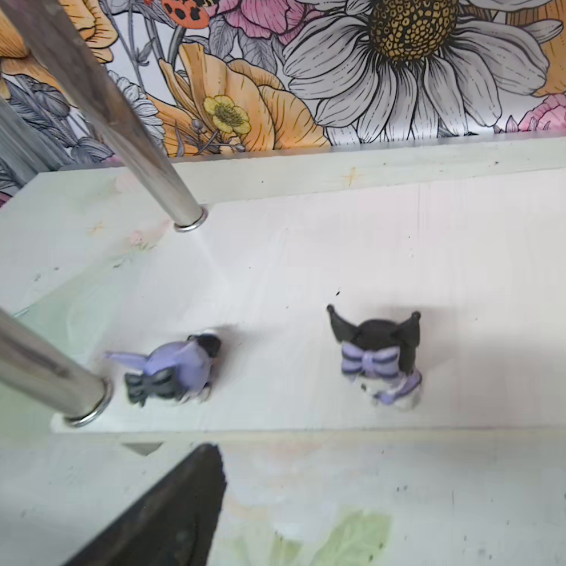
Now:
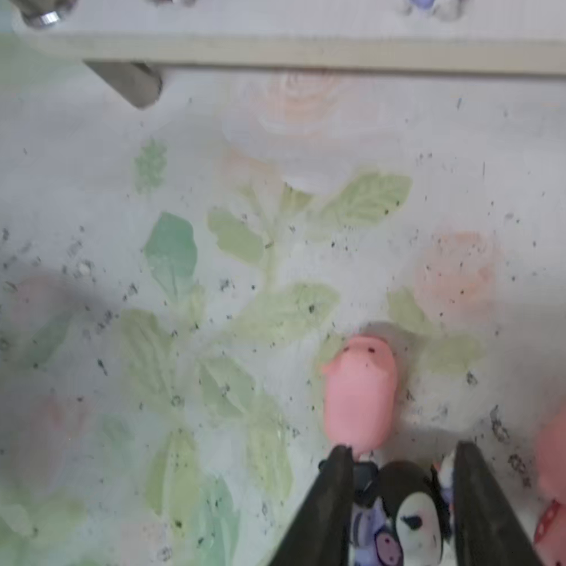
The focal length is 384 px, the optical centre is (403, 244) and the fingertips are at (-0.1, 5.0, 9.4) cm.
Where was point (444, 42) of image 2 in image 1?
[405, 429]
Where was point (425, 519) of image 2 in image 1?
out of view
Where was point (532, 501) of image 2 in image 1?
out of view
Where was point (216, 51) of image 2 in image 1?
[225, 436]
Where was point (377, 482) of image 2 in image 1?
out of view
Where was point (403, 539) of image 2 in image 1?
out of view
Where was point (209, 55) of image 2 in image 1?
[217, 440]
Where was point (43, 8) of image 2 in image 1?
[80, 412]
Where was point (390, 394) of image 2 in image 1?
out of view
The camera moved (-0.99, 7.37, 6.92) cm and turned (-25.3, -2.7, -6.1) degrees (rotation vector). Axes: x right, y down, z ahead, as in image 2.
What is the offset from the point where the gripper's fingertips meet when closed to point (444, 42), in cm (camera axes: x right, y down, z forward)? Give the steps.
In image 1: (405, 429)
Lens distortion: small, but non-square pixels can throw off triangulation
Depth by eye ~ 15.8 cm
Right of the camera ~ 1.7 cm
Down from the camera ~ -7.8 cm
From the fingertips = (right, down, depth) - fingertips = (1.7, -7.8, 15.8) - (-0.1, 5.0, 9.4) = (1.8, -12.8, 6.4) cm
Would closing now pinch that exact spot? no
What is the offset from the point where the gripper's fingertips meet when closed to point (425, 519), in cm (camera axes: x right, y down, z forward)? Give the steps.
In image 1: out of view, so can't triangulate
Depth by eye ~ 13.8 cm
Right of the camera ~ 0.8 cm
Down from the camera ~ 9.2 cm
From the fingertips = (right, down, depth) - fingertips = (0.8, 9.2, 13.8) - (-0.1, 5.0, 9.4) = (0.9, 4.2, 4.4) cm
Would closing now pinch that exact spot? no
